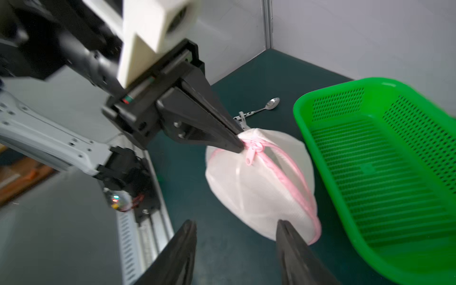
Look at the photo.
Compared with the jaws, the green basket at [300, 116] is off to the right.
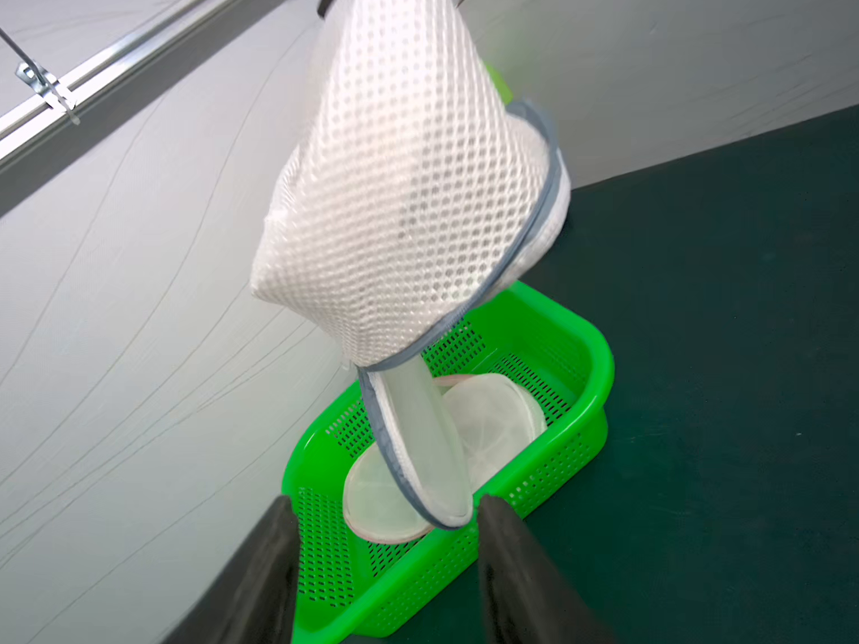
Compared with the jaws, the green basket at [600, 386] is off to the right.
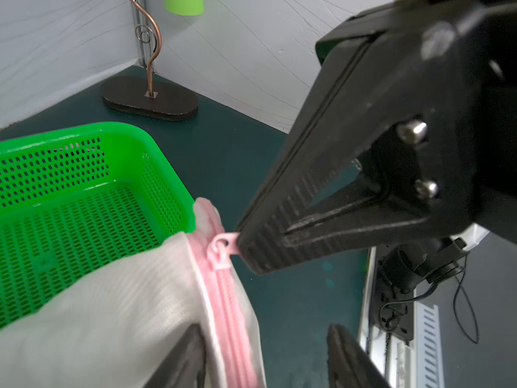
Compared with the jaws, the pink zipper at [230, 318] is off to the left.
